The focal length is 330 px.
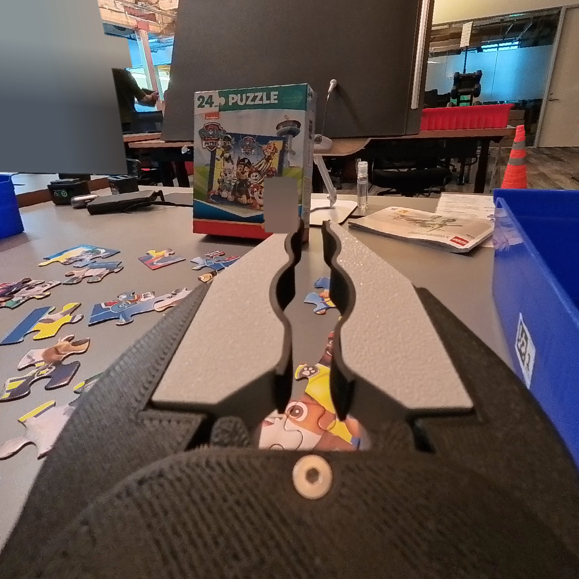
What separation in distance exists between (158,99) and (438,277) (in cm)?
372.1

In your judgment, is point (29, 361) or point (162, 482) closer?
point (162, 482)

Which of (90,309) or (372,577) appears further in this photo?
(90,309)

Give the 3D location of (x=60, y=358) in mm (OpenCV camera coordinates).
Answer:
(-184, 54, 291)

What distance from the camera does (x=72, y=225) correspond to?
649 mm

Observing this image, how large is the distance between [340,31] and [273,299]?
1.694 ft

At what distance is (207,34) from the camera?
1.774 feet

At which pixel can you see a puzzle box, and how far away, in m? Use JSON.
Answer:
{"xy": [249, 157], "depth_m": 0.454}

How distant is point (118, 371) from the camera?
0.076 metres

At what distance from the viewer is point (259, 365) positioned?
0.075 meters

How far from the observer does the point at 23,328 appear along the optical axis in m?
0.338

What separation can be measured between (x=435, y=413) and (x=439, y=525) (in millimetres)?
20

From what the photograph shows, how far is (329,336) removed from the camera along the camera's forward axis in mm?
281

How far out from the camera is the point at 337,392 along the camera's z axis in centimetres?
8.0

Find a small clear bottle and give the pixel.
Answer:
[362, 184]

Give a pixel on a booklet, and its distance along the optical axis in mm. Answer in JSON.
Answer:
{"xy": [417, 227], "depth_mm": 477}

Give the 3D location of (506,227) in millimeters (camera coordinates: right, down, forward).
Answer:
(161, -46, 225)

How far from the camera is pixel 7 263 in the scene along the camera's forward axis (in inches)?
19.56

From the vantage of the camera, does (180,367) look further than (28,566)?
Yes

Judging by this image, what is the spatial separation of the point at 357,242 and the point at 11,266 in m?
0.553
